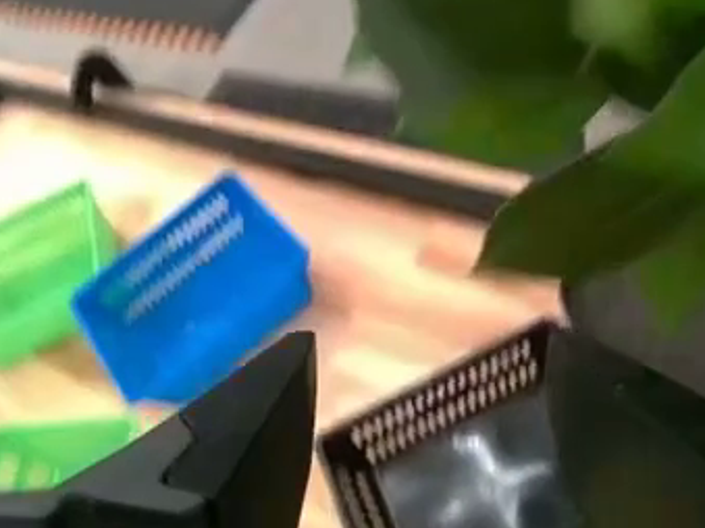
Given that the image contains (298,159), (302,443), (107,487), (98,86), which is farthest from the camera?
(98,86)

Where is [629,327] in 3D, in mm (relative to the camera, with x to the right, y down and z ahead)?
(141, 32, 339)

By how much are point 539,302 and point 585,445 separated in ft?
1.257

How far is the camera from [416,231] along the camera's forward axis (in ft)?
1.718

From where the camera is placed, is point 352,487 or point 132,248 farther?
point 132,248

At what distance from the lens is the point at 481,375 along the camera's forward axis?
1.302ft

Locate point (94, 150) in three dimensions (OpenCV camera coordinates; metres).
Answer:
(-0.266, -0.117, 0.699)

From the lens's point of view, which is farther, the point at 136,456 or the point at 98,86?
the point at 98,86

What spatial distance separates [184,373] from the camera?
1.526ft

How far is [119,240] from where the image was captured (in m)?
0.616

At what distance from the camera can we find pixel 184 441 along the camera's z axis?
6.9 centimetres

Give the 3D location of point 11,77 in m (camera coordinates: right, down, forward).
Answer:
(-0.392, -0.214, 0.776)

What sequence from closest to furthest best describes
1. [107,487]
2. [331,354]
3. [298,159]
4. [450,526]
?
[107,487]
[450,526]
[331,354]
[298,159]

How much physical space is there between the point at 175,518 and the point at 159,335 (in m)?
0.489

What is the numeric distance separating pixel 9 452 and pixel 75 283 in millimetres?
162

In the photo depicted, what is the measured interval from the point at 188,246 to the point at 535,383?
0.278 metres

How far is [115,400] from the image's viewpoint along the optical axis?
0.523 meters

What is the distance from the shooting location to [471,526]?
388mm

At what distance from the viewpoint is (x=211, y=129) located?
0.635 metres

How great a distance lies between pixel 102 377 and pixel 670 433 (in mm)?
527

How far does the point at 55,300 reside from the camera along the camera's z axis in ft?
1.748

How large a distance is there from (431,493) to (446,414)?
0.153ft

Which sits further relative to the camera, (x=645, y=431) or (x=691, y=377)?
(x=691, y=377)
